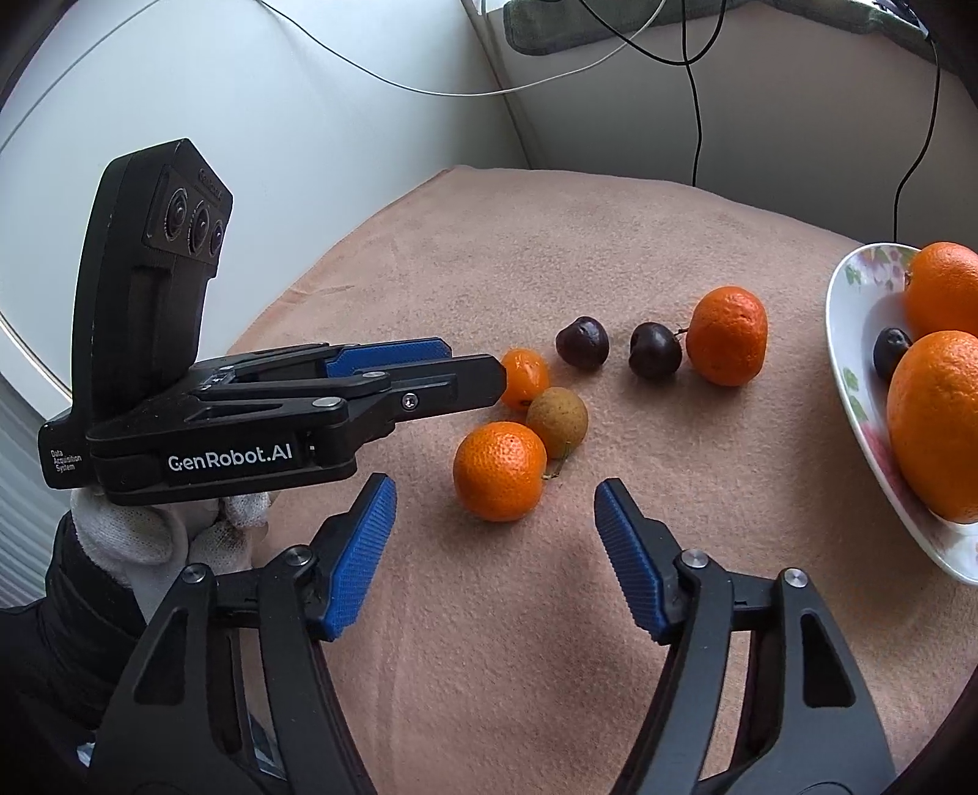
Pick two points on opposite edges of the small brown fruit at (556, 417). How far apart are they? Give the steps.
Actual span ≈ 2.5 cm
Edges: (538, 396), (579, 444)
Span in pixels = √((579 − 538)² + (444 − 396)²) = 63 px
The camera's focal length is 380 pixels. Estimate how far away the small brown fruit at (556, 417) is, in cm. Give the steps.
Distance = focal length × actual span ÷ span in pixels = 380 × 2.5 ÷ 63 = 15.1 cm
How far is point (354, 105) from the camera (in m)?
0.295
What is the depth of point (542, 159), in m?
0.474
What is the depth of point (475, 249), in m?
0.266
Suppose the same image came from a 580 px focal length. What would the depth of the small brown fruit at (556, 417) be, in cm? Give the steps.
Distance = focal length × actual span ÷ span in pixels = 580 × 2.5 ÷ 63 = 23.0 cm
